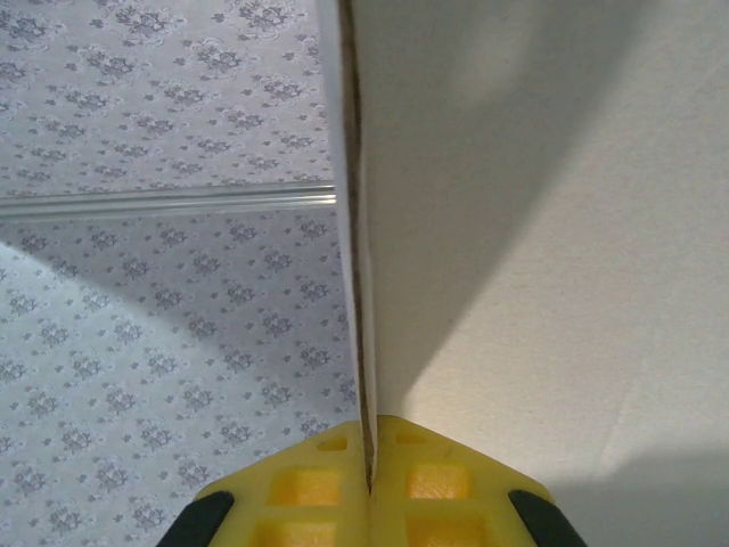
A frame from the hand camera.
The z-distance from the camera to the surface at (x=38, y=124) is 62.2 cm.
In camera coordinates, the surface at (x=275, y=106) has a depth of 61.3 cm.
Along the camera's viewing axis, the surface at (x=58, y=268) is 80.4 cm out.
